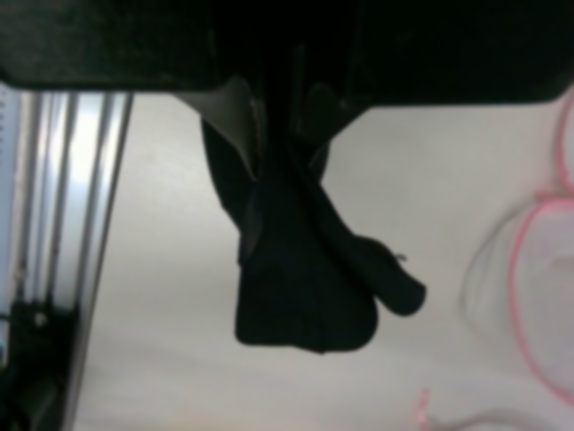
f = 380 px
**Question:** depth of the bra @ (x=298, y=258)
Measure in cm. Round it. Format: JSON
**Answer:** {"answer_cm": 12}

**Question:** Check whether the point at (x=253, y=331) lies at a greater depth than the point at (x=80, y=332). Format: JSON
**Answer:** {"answer": false}

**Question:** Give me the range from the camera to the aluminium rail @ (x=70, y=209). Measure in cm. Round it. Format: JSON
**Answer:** {"answer_cm": 36}

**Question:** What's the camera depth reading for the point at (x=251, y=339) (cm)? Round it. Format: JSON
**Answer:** {"answer_cm": 14}

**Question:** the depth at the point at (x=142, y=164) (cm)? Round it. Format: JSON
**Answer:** {"answer_cm": 35}

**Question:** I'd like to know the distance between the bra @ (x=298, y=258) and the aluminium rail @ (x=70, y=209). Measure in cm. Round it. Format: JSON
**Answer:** {"answer_cm": 32}

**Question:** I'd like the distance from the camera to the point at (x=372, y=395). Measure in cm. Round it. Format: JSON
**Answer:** {"answer_cm": 44}

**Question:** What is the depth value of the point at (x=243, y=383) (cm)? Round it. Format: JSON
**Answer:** {"answer_cm": 44}

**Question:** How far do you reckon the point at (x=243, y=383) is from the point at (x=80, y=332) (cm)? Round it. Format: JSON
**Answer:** {"answer_cm": 19}

